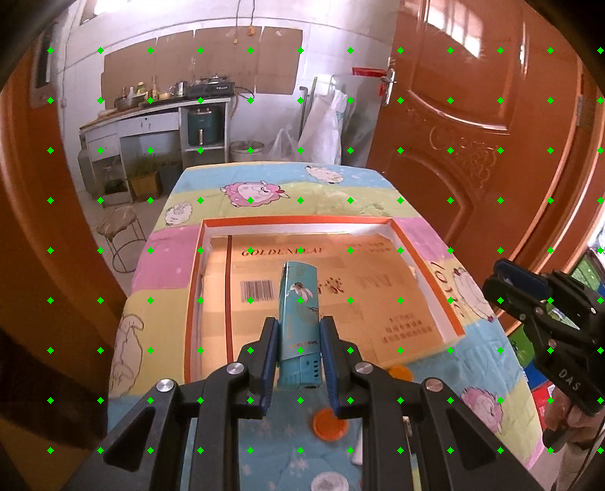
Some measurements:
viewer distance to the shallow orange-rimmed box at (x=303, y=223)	34 cm.
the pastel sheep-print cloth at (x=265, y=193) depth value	44 cm.
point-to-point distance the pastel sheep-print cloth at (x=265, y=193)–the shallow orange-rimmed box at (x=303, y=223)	15 cm.
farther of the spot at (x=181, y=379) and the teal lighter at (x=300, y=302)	The spot at (x=181, y=379).
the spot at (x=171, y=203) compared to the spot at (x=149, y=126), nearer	The spot at (x=171, y=203).
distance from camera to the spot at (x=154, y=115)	106 cm.
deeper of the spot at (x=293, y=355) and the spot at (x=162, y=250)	The spot at (x=162, y=250).
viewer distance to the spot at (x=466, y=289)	32 cm.
